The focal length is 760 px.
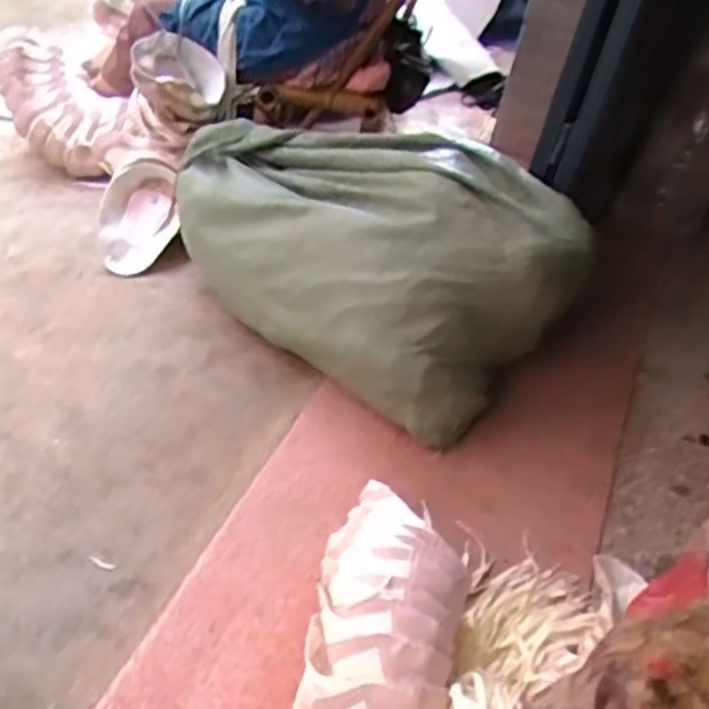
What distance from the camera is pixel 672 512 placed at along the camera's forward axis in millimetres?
1257

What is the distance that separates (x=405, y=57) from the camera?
1.920 m

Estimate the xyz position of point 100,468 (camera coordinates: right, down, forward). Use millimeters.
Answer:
(-391, 176, 1169)

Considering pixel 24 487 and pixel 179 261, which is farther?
pixel 179 261

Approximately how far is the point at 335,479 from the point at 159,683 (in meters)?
0.384

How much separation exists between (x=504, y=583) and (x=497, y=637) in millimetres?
95

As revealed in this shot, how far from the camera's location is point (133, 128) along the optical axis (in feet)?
5.645

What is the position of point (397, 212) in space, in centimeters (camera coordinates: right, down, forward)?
(6.9, -22.8, 121.7)

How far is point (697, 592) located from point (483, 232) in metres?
0.861

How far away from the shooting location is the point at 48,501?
110.7cm

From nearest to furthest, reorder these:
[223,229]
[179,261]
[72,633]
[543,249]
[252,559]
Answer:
[72,633] → [252,559] → [543,249] → [223,229] → [179,261]

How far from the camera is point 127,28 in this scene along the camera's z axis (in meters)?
1.732

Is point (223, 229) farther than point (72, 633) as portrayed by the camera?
Yes

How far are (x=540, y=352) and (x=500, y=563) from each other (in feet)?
1.391

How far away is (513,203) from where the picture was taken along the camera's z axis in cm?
122.7

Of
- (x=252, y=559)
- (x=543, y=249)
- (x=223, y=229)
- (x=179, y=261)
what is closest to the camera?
(x=252, y=559)

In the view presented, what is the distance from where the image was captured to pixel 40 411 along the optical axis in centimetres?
125.5

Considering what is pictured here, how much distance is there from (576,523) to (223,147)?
0.916m

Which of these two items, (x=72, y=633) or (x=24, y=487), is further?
(x=24, y=487)

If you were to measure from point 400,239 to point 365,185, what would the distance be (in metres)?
0.161

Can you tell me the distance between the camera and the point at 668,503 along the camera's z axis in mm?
1274

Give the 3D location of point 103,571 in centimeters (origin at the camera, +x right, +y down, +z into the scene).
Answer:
(-33.8, 29.1, 102.0)

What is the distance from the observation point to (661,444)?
134.2 centimetres
